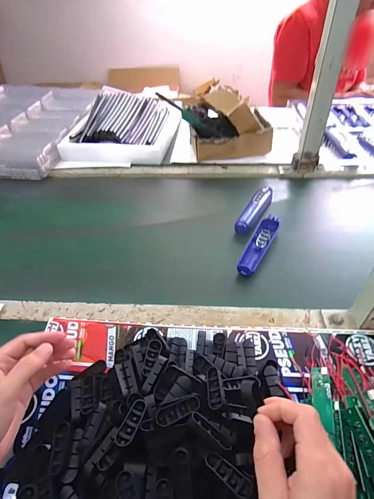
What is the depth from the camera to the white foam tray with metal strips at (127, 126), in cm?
93.3
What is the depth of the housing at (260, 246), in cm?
57.3
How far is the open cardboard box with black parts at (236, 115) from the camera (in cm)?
83.6
